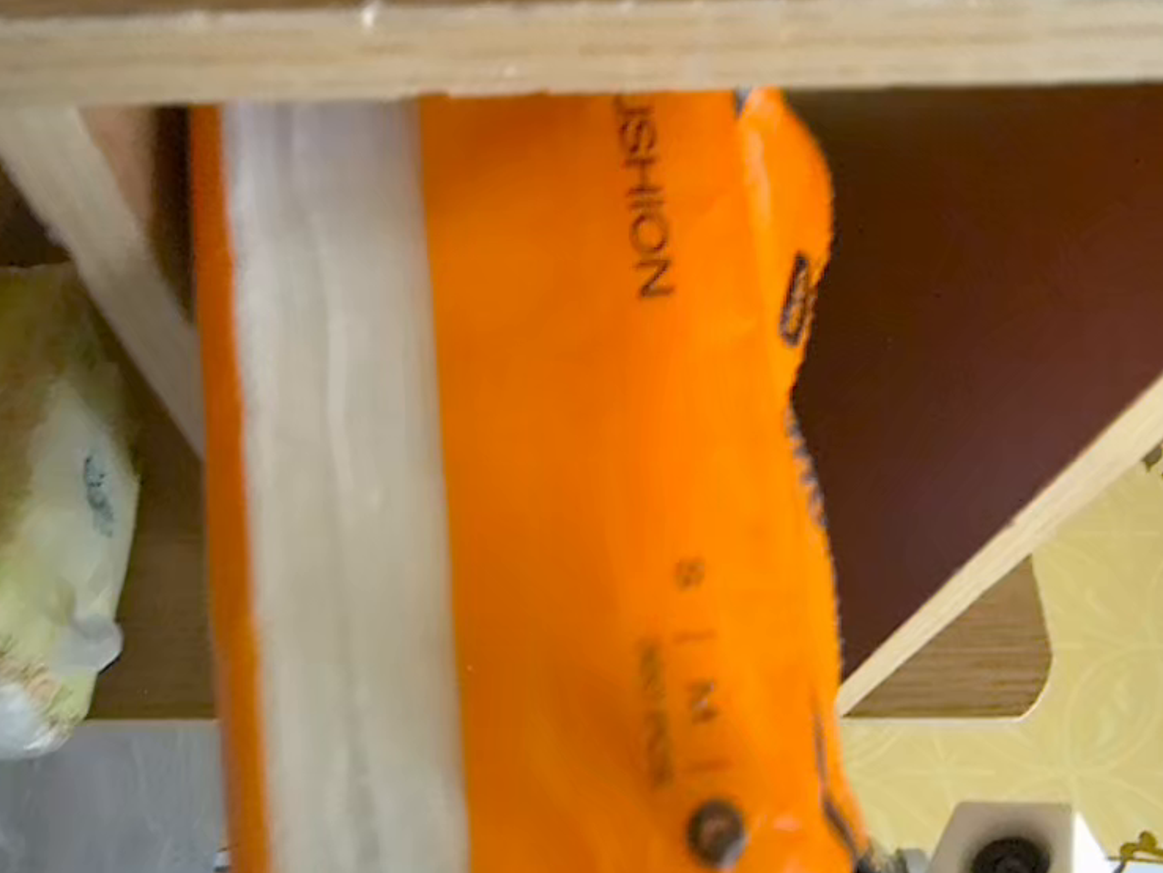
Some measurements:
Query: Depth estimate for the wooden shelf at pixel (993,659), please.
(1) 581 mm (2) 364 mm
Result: (2) 364 mm
